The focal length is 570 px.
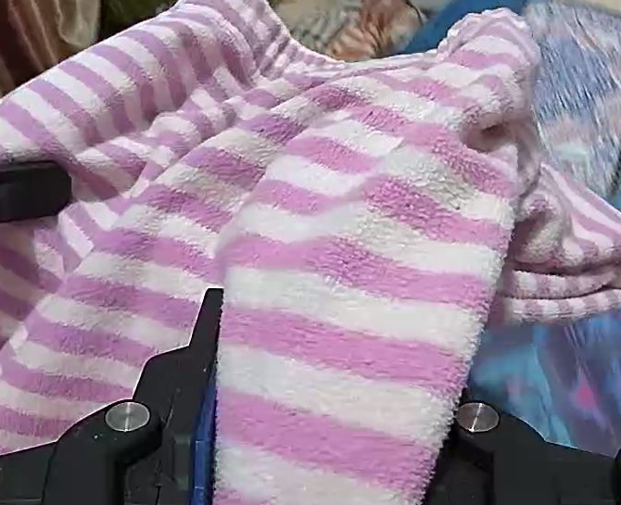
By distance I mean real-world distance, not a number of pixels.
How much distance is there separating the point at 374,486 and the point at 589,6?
772 millimetres

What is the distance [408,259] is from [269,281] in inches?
0.93

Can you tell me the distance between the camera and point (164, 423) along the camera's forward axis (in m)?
0.082

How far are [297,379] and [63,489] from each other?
3.8 centimetres

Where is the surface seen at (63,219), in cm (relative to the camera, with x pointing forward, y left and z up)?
(17.1, 7.8, 0.9)

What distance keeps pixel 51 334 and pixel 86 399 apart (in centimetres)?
2.1

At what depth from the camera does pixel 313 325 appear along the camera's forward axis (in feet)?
0.297

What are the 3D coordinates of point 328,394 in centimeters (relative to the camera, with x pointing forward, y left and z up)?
(8.4, -0.3, -2.1)

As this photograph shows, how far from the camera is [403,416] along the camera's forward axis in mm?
79

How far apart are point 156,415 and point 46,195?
111mm

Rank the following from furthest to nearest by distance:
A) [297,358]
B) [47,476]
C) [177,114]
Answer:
[177,114]
[297,358]
[47,476]

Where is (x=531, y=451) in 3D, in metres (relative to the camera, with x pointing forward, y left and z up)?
(0.074, -0.031, -0.029)

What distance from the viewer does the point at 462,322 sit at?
87mm

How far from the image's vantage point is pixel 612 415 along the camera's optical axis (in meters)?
0.305

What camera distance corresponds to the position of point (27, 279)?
16.4 centimetres

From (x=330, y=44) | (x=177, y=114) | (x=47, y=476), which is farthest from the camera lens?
(x=330, y=44)

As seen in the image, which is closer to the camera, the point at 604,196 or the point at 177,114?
the point at 177,114

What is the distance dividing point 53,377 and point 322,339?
97 mm

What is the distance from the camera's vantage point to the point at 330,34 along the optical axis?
103.9 cm

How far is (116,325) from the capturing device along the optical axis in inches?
5.94

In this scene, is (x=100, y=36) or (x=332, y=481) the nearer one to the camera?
(x=332, y=481)

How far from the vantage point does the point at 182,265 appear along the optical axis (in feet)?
0.507

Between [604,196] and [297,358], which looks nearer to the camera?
[297,358]
